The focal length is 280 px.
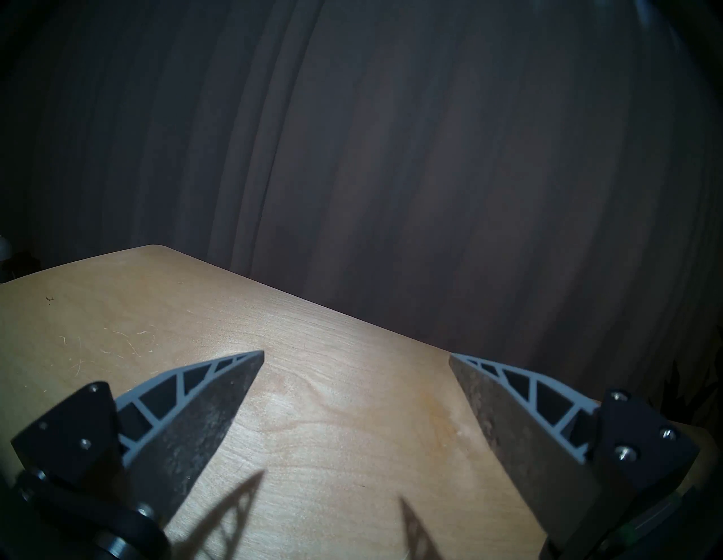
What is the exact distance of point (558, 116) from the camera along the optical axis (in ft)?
2.272

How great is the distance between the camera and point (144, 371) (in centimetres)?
18.4

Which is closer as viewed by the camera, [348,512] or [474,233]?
[348,512]

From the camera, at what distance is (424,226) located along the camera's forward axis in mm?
869

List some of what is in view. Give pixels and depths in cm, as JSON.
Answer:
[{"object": "bare table", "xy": [117, 321], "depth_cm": 22.1}]

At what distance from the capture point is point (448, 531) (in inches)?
5.63

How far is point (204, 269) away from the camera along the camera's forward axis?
37.8 cm

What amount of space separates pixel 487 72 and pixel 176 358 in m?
1.018

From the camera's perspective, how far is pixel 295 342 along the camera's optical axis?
28.8cm

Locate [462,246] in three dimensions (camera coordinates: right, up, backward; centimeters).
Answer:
(33.8, 10.4, -86.6)

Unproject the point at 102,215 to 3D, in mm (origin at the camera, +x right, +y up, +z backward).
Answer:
(-1150, 288, -1057)

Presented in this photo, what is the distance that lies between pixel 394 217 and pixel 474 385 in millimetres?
830

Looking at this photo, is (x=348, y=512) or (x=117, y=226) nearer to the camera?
(x=348, y=512)

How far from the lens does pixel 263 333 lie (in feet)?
0.929

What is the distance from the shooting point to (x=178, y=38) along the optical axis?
80.8 cm

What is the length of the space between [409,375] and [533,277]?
0.726m

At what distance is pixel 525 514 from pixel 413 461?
0.308ft

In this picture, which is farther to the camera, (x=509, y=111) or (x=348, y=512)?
(x=509, y=111)
